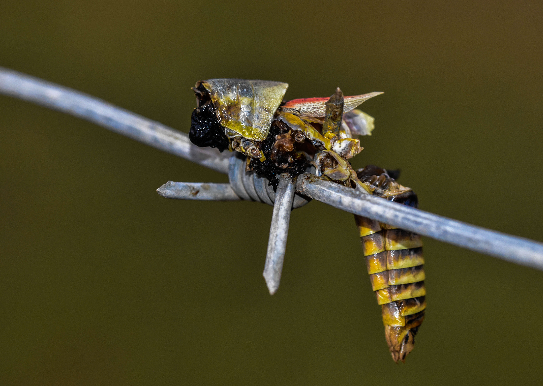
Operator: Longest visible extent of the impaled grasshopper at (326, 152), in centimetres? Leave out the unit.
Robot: 3.6
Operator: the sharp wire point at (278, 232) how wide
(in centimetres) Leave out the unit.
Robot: 0.2
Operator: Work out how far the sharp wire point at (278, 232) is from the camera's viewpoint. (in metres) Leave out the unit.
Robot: 0.064
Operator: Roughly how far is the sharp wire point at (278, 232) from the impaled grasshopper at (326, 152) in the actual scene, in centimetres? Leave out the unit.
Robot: 1.2
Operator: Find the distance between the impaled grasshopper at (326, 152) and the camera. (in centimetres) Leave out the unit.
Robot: 7.1
